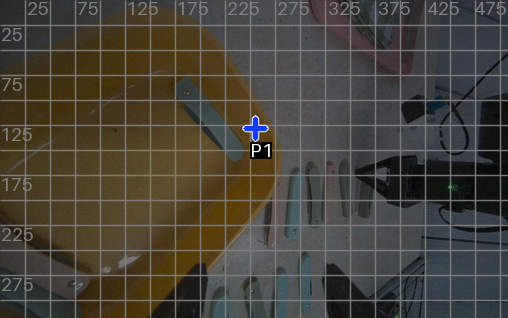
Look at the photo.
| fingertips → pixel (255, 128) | 121mm |
